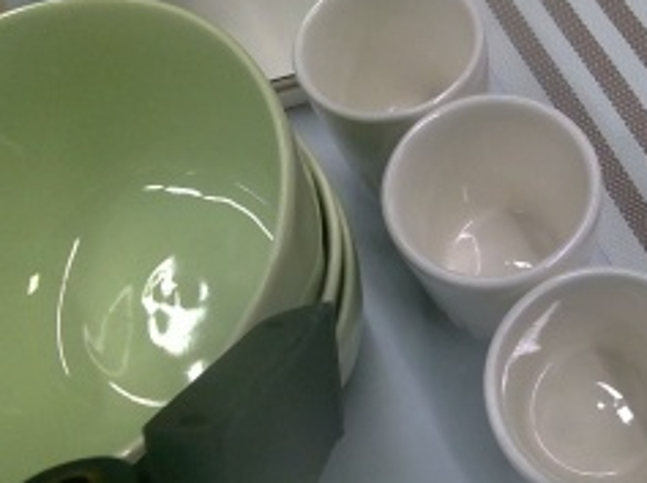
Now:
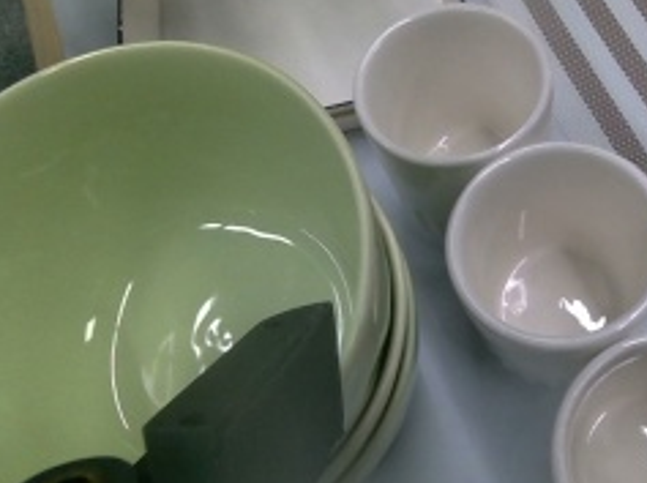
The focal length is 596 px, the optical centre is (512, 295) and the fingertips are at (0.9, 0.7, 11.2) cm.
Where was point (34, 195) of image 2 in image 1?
out of view
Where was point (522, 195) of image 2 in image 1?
[459, 148]
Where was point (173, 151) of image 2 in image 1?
[113, 109]
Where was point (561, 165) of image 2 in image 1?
[492, 116]
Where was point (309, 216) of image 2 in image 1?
[249, 173]
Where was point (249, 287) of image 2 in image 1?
[194, 248]
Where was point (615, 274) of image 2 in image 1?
[553, 223]
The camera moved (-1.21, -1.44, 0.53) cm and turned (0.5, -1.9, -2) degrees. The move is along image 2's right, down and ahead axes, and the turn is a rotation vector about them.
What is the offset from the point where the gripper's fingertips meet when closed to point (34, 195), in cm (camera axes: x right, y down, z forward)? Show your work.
In image 1: out of view, so can't triangulate
Estimated depth: about 16.3 cm
Right of the camera = (x - centre x) * depth / focal length = (34 - 512) * 16.3 / 596 = -13.1 cm
Down from the camera = (y - centre y) * depth / focal length = (195 - 295) * 16.3 / 596 = -2.7 cm
From the fingertips = (right, down, depth) - fingertips = (-13.1, -2.7, 16.3) - (0.9, 0.7, 11.2) = (-14.0, -3.4, 5.1) cm
Between the fingers? no
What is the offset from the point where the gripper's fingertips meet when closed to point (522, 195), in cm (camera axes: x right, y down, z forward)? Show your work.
In image 1: (459, 148)
Lens distortion: small
Without the rotation = (459, 148) rotated by (-0.5, 1.9, 2) degrees = (484, 152)
Shift in y = 152 - 195 = -43 px
Pixels from centre = 152 - 295 = -143 px
Depth = (focal length * move down - pixels from centre * move ahead) / shift = (596 * (-1.44) - (-143) * 0.53) / (-43) = (-858.24 - (-75.79)) / (-43) = -782.45 / (-43) = 18.2 cm
Right of the camera = (x - centre x) * depth / focal length = (522 - 512) * 18.2 / 596 = 0.3 cm
Down from the camera = (y - centre y) * depth / focal length = (195 - 295) * 18.2 / 596 = -3.1 cm
From the fingertips = (right, down, depth) - fingertips = (0.3, -3.1, 18.2) - (0.9, 0.7, 11.2) = (-0.6, -3.8, 7.0) cm
Between the fingers? no
